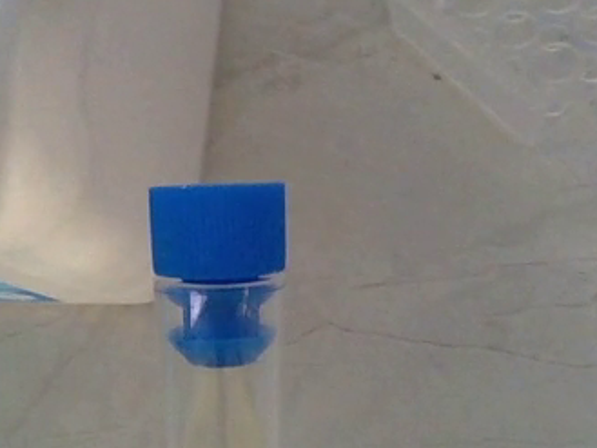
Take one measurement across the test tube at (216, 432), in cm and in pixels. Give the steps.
True size ≈ 1.3 cm
Edges: (167, 432), (276, 432)
Size in the image = 276 - 167 = 109 px
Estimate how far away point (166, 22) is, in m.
0.251
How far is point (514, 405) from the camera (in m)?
0.237
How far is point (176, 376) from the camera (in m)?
0.086
